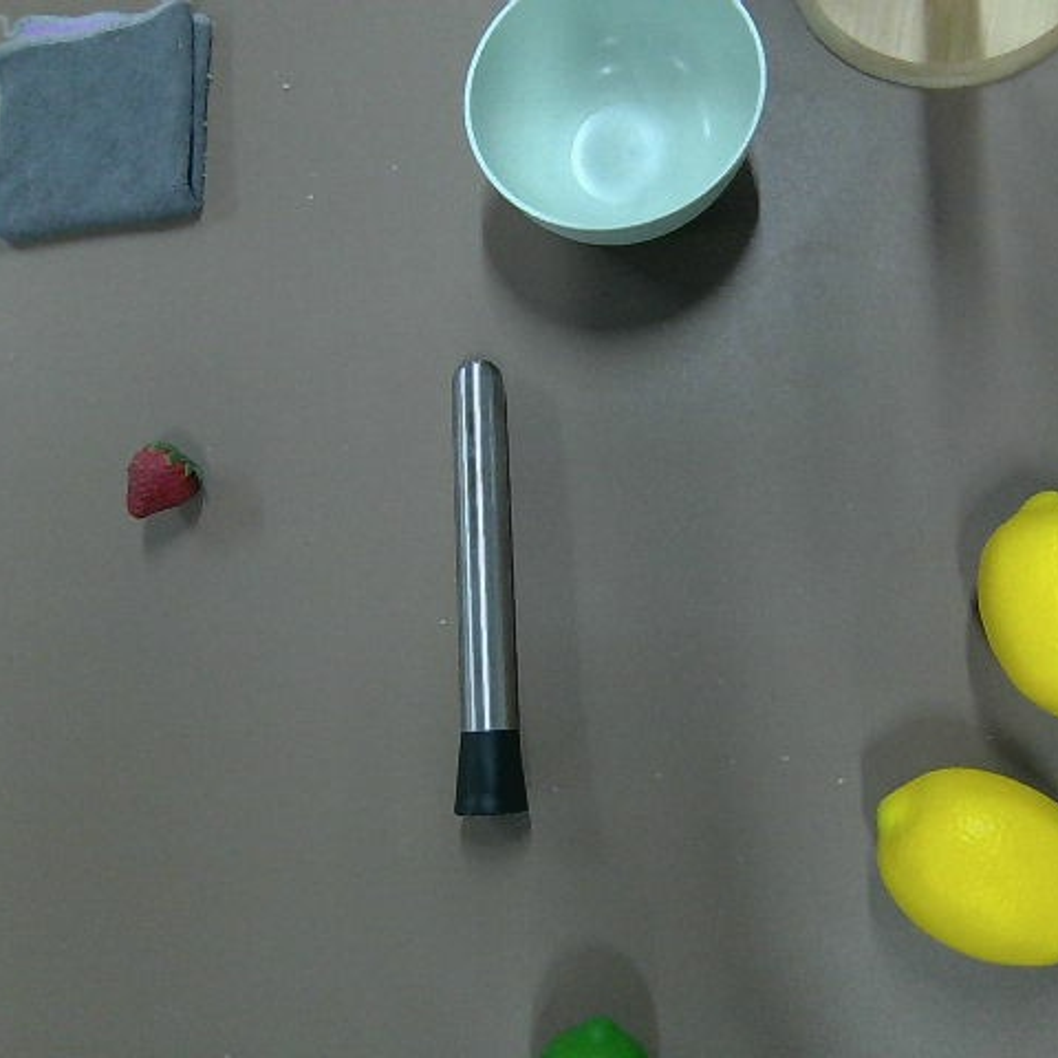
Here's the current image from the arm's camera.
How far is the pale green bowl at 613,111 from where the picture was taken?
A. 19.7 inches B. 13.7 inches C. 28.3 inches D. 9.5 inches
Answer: A
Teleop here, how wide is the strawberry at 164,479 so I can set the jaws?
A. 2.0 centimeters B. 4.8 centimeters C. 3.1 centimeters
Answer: C
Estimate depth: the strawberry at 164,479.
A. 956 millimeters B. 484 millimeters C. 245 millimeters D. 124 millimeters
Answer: B
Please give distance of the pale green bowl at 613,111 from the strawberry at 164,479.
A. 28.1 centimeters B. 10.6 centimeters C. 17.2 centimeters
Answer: A
